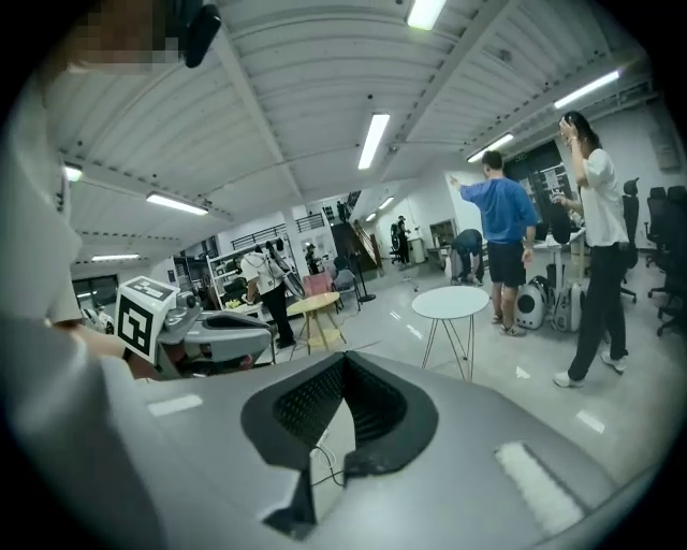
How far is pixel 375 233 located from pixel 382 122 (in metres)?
3.55

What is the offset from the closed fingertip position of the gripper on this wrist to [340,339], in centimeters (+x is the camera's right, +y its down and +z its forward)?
(-7.4, 87.8, 202.8)

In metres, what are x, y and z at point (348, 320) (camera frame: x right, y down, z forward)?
(0.028, 0.838, 2.746)

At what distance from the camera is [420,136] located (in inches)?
89.36

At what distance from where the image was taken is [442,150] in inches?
109.91

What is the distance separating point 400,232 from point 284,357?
165.79 inches

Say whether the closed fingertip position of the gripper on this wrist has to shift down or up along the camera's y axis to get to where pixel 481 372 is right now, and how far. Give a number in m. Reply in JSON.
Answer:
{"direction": "down", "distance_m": 0.720}

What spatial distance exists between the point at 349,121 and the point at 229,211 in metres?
3.31

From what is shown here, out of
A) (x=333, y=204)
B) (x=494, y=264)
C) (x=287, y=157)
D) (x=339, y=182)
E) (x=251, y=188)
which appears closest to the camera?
(x=494, y=264)

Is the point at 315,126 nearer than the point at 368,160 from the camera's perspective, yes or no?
Yes

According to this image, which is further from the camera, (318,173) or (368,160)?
(318,173)

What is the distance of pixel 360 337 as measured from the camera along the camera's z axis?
206.5 centimetres

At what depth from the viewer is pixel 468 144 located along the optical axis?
8.210 feet

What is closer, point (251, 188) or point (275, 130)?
point (275, 130)

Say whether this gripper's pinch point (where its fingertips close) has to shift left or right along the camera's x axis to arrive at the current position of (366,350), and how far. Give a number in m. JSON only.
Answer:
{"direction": "right", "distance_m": 0.234}

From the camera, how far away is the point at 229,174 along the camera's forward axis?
2052 millimetres

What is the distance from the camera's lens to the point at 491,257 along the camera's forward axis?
119.4 cm

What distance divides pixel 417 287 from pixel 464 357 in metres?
2.42

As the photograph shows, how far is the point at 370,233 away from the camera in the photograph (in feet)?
16.02

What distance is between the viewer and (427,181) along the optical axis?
3.61 metres

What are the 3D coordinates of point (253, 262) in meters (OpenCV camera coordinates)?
(-1.229, -0.129, 1.976)

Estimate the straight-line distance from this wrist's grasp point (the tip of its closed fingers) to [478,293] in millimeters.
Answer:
1155

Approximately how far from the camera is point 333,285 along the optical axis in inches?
132.72

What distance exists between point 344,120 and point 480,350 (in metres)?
3.07

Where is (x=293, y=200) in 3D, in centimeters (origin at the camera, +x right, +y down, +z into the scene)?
(-131.0, -177.7, 370.5)

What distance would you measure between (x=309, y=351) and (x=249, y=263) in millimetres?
1378

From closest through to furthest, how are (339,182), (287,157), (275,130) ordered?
(275,130) < (287,157) < (339,182)
